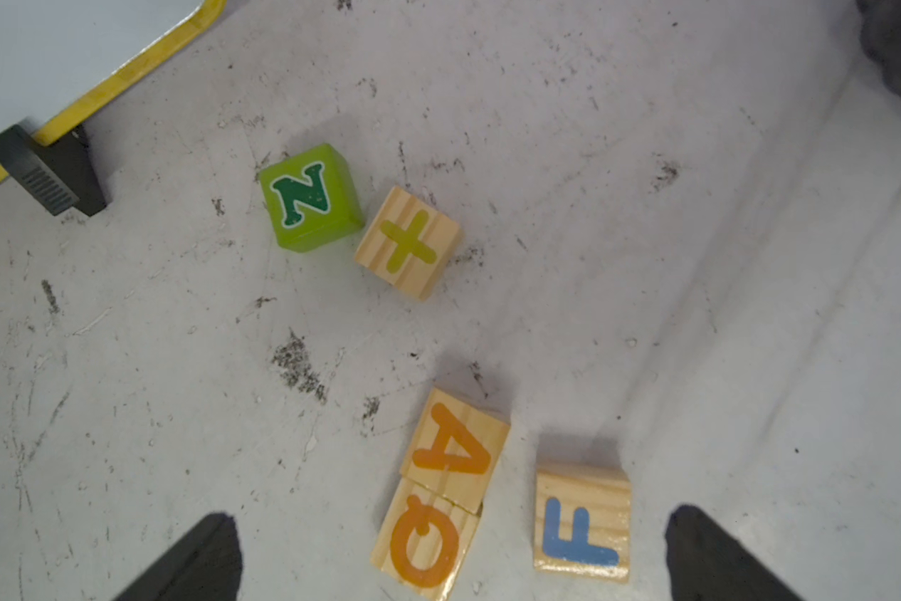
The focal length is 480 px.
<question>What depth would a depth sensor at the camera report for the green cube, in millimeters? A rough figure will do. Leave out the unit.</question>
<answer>175</answer>
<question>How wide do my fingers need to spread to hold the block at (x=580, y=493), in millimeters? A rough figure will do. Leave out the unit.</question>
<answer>30</answer>
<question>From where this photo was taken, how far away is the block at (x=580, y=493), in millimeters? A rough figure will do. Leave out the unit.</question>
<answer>156</answer>
